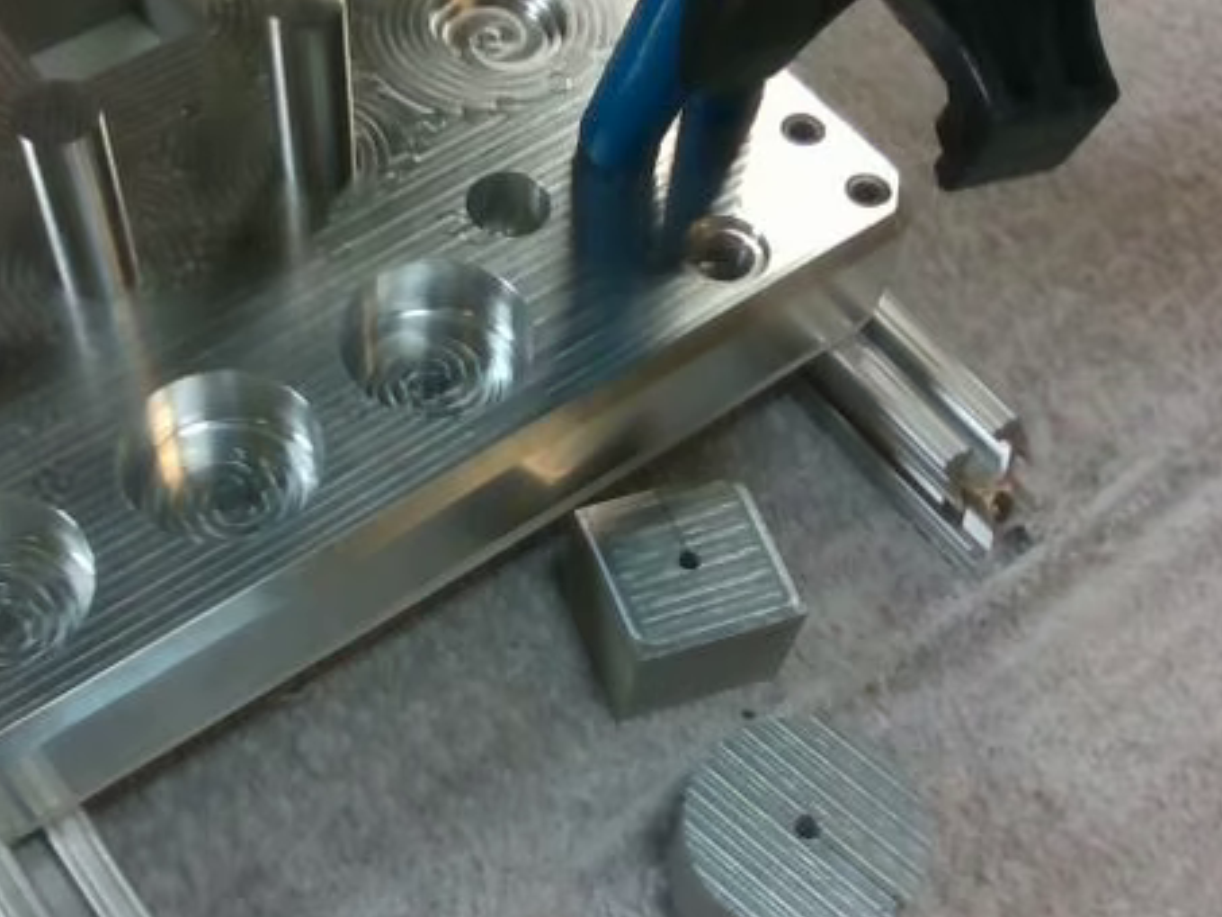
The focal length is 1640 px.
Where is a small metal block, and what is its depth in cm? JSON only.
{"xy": [689, 605], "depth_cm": 34.6}
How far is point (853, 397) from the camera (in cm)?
38.9
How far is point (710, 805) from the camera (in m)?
0.326
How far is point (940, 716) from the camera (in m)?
0.369
